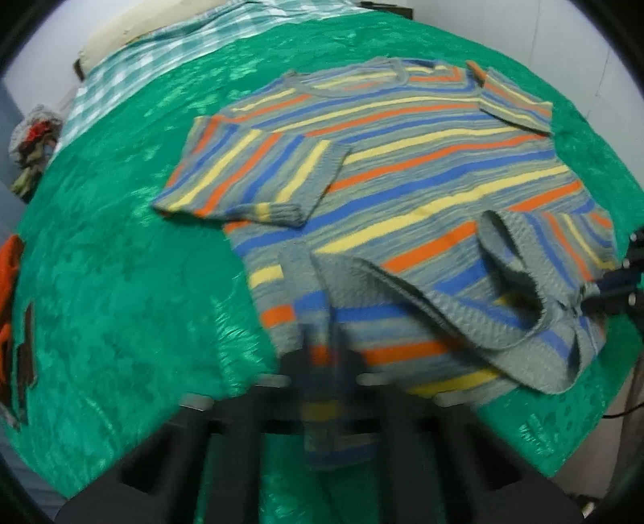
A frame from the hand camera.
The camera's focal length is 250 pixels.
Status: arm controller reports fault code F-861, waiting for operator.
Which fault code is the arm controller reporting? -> The arm controller is reporting fault code F-861.
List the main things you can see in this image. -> Striped knit top, green cover, checked cloth, black grippers
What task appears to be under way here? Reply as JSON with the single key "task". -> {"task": "handling or folding a striped knit top"}
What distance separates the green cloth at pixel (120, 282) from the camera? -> 18.0 centimeters
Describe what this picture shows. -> A striped knit top lies on a shiny green cover with its lower edge bunched up, while black grippers reach in from the bottom and right.
